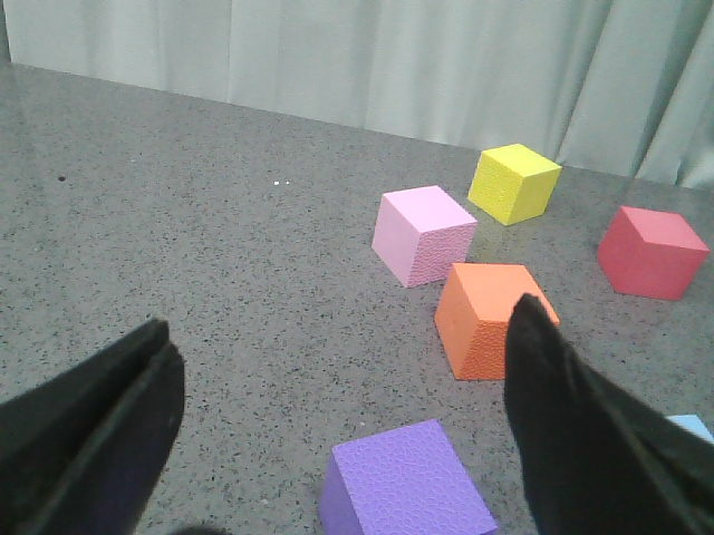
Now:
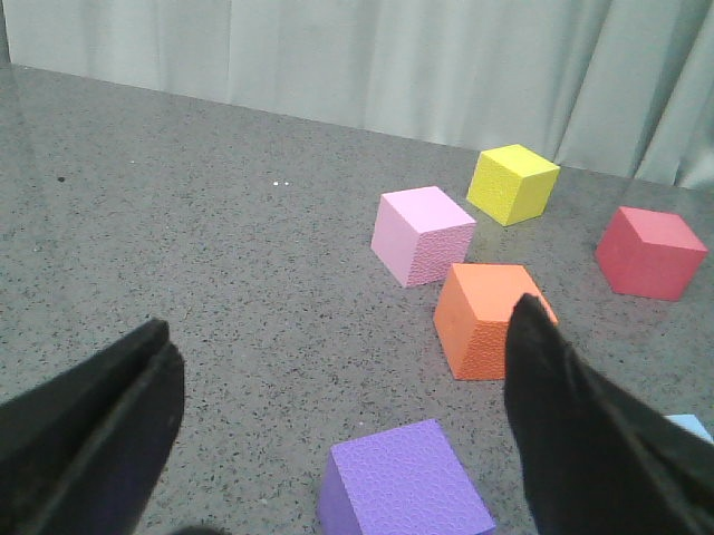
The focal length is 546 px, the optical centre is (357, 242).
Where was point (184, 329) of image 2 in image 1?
[185, 329]
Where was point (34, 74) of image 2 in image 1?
[34, 73]
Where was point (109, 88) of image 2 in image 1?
[110, 87]
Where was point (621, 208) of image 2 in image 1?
[623, 208]
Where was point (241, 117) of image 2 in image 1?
[242, 117]
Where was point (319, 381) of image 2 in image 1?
[320, 381]
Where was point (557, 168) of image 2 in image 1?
[558, 168]
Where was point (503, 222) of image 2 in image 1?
[504, 221]
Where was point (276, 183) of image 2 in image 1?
[276, 182]
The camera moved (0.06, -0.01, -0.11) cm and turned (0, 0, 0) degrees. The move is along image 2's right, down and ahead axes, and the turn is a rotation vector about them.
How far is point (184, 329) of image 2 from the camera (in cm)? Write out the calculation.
Match in image 1: (185, 329)
Lens distortion: small
Corrected for the turn = (185, 329) rotated by (0, 0, 0) degrees = (185, 329)
Parallax in x = 185 − 184 = 1 px, too small to triangulate
Depth ≈ 39.0 cm
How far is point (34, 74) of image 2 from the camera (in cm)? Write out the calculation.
Match in image 1: (34, 73)
Lens distortion: small
Corrected for the turn = (34, 73) rotated by (0, 0, 0) degrees = (34, 73)
Parallax in y = 73 − 74 = -1 px, too small to triangulate
Depth ≈ 70.2 cm
